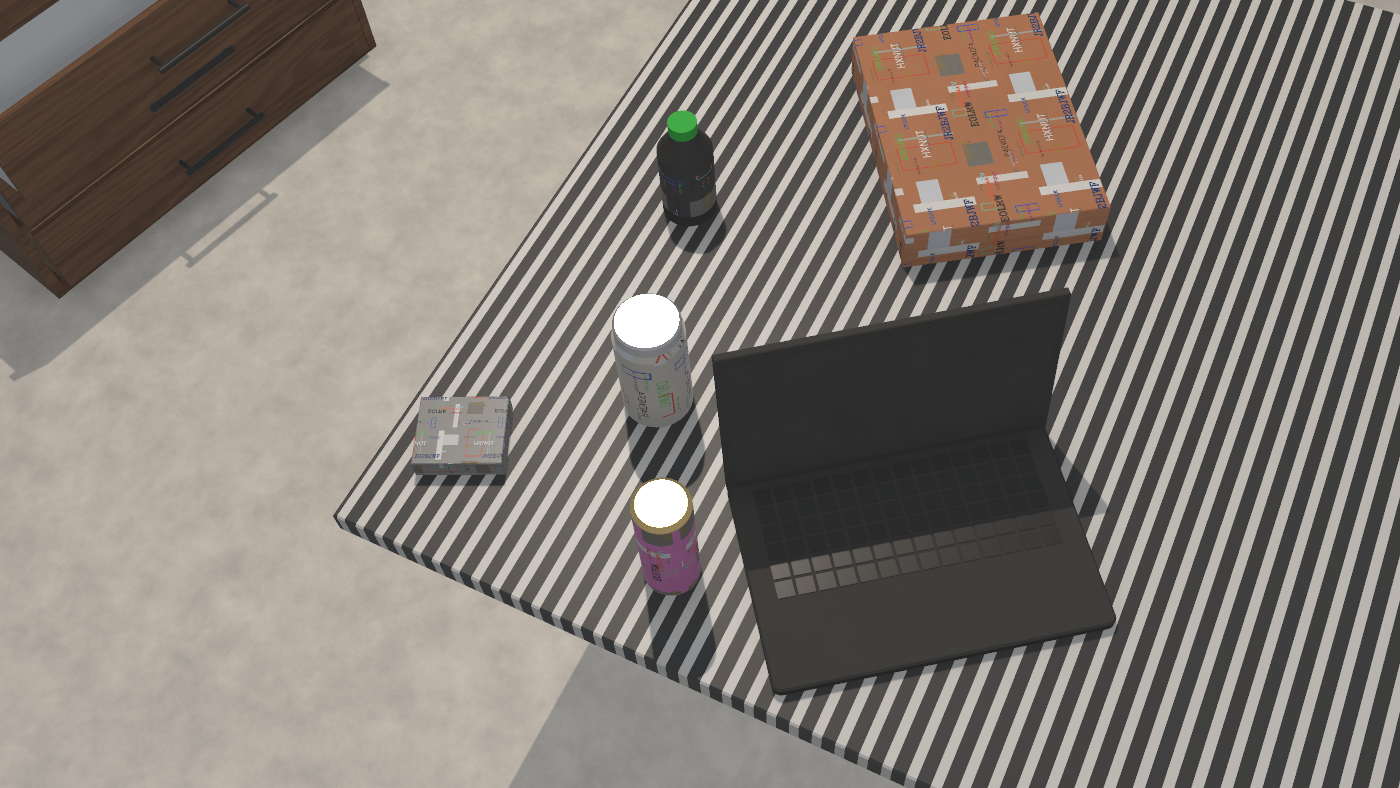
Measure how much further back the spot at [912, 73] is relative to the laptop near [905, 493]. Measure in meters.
0.22
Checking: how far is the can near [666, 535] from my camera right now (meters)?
1.17
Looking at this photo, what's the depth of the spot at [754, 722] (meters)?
1.83
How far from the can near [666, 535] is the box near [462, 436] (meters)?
0.28
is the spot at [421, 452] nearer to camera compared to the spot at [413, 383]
Yes
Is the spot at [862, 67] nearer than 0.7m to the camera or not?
No
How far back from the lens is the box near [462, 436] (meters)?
1.35
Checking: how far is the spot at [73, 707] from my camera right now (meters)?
1.89
